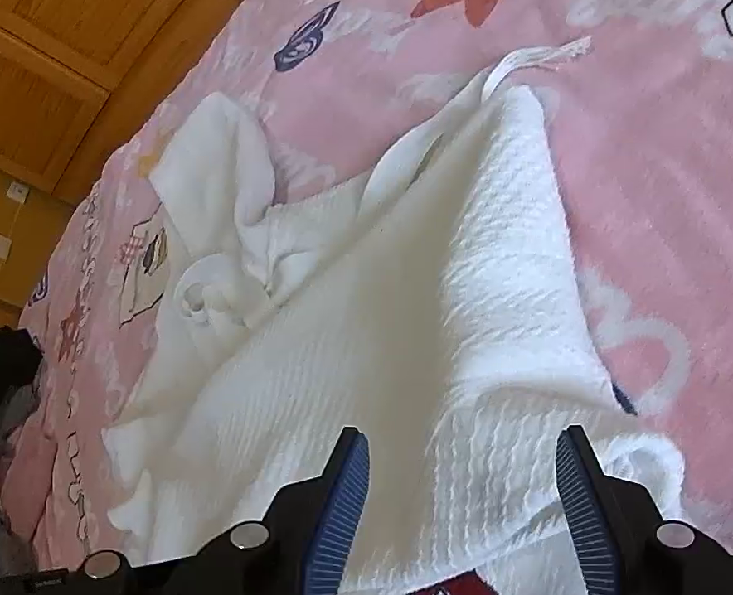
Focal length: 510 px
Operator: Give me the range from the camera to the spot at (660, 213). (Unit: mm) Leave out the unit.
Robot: 209
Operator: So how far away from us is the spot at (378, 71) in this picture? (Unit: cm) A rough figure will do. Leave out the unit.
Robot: 43
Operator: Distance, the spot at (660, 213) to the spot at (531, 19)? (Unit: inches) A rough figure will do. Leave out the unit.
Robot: 8
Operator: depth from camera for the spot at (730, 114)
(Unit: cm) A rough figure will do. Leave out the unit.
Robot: 20
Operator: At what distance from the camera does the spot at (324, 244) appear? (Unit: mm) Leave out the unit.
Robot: 367
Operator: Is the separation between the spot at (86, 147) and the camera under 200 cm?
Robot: yep
